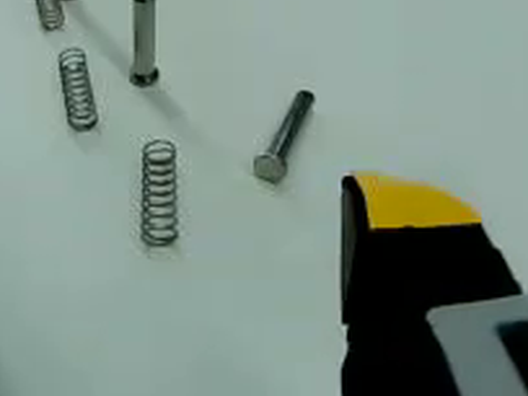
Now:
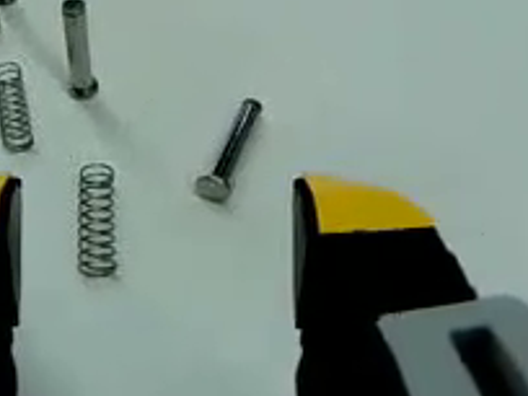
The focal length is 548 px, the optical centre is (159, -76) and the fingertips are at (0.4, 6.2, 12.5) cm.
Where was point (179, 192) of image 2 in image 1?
[236, 173]
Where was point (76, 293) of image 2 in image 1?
[137, 261]
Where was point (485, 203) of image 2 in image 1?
[520, 197]
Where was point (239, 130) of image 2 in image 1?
[294, 117]
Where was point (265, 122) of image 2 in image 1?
[316, 113]
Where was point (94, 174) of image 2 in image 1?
[157, 151]
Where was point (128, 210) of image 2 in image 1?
[187, 187]
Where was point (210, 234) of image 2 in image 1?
[265, 212]
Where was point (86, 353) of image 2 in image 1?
[141, 321]
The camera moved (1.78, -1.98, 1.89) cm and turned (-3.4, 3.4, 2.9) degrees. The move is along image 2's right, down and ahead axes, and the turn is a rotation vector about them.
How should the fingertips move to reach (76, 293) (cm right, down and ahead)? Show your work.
Match in image 1: (137, 261)
Lens distortion: too large to triangulate
Depth by eye ≈ 18.1 cm
Right of the camera ≈ -3.3 cm
Down from the camera ≈ 14.8 cm
From the fingertips = (right, down, depth) − fingertips = (-3.3, 14.8, 18.1) − (0.4, 6.2, 12.5) = (-3.7, 8.6, 5.6) cm
Is that point where the fingertips would close? no
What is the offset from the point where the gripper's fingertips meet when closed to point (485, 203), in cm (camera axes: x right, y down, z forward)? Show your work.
Match in image 1: (520, 197)
Lens distortion: significant, but it mostly cancels in the depth
With the camera's turn undone = (520, 197) rotated by (3.4, -3.4, -2.9) degrees = (478, 132)
Shift in y = 132 − 203 = -71 px
Pixels from centre = 132 − (-76) = 208 px
Depth = (focal length × move down − pixels from centre × move ahead) / shift = (548 × (-1.98) − 208 × 1.89) / (-71) = (-1085.04 − 393.12) / (-71) = -1478.16 / (-71) = 20.8 cm
Right of the camera ≈ 16.0 cm
Down from the camera ≈ 13.7 cm
From the fingertips = (right, down, depth) − fingertips = (16.0, 13.7, 20.8) − (0.4, 6.2, 12.5) = (15.6, 7.5, 8.3) cm
Is that point where the fingertips would close? no
